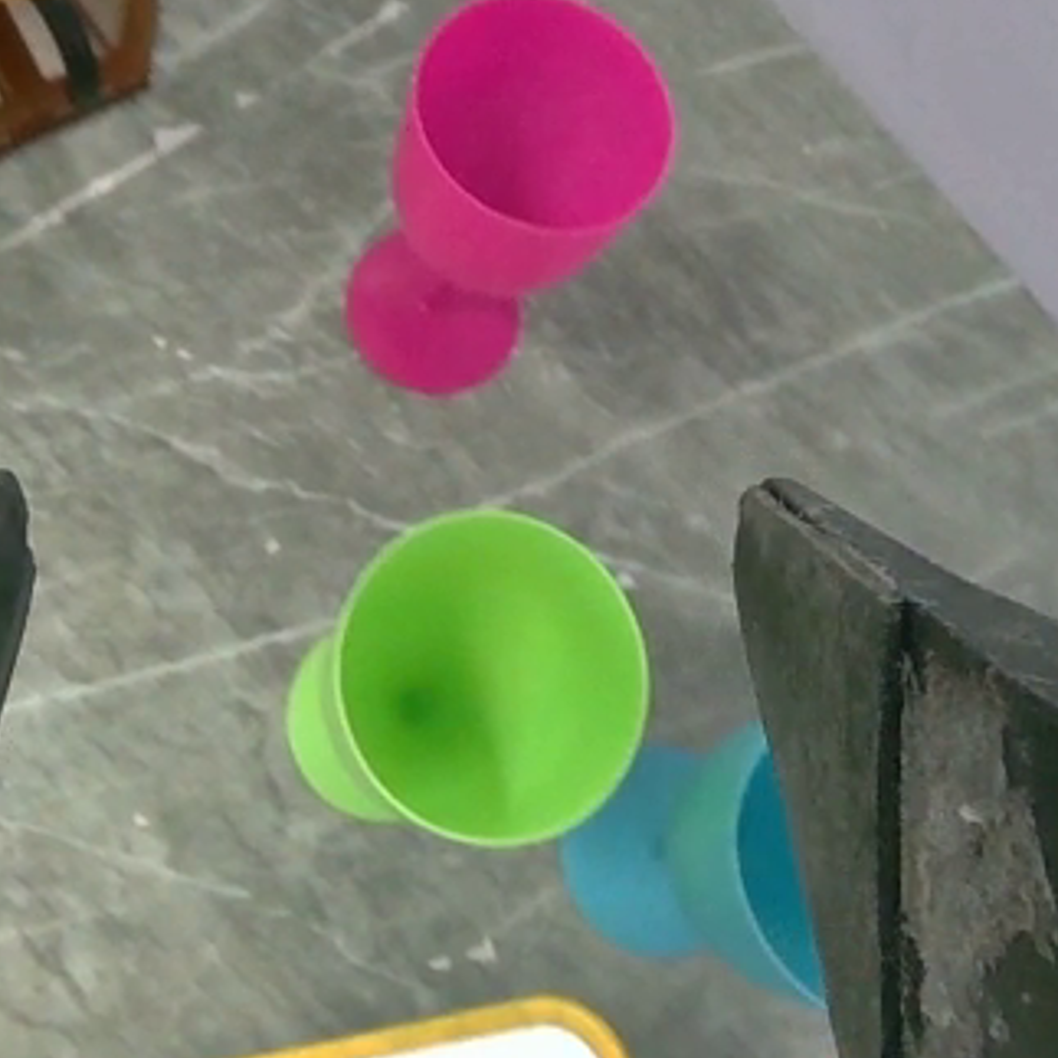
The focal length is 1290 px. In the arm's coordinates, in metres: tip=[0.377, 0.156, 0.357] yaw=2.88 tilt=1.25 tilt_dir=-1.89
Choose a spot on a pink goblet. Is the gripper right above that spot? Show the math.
Pink goblet: at (532, 149)
Where the gripper would land: (235, 720)
Gap right in the picture: about 0.086 m
Gap up in the picture: about 0.187 m
Picture right, in the arm's axes = (cos(yaw), sin(yaw)) = (cos(2.88), sin(2.88)) = (-0.966, 0.259)
Picture up, in the arm's axes = (-sin(yaw), cos(yaw)) = (-0.259, -0.966)
Move = gap right * picture right + gap up * picture up = 0.086 * (-0.966, 0.259) + 0.187 * (-0.259, -0.966) = (-0.132, -0.158) m
Goal = tip + move = (0.377, 0.156) + (-0.132, -0.158) = (0.245, -0.002) m
Length of the move = sqrt((-0.132)^2 + (-0.158)^2) = 0.206 m
Lined up (within 0.02 m)? 0.206 >= 0.02, so no
